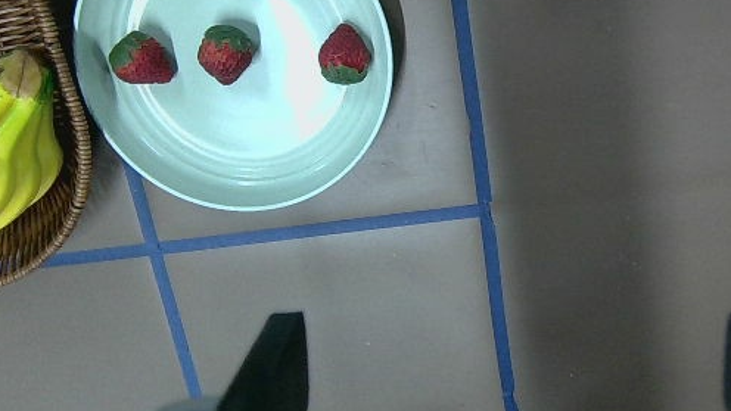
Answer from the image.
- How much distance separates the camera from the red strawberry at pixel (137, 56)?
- 41.0 cm
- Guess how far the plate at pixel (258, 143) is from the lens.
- 45.4 cm
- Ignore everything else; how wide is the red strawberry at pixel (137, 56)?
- 3.1 cm
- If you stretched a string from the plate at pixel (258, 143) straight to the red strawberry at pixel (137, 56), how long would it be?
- 9.3 cm
